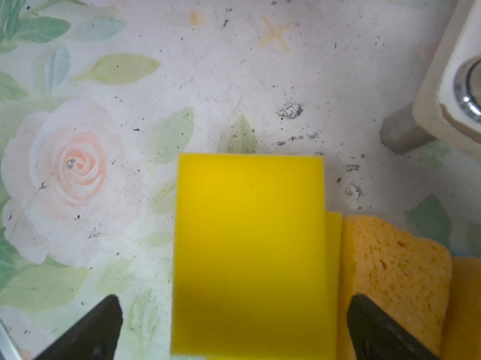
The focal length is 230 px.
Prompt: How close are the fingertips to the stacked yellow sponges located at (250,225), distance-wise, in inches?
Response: Approximately 1.3 in.

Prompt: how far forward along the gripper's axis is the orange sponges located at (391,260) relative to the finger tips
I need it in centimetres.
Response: It's 3.2 cm.

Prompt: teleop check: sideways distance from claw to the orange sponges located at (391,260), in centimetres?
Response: Roughly 8.7 cm to the right for the orange sponges located at (391,260).

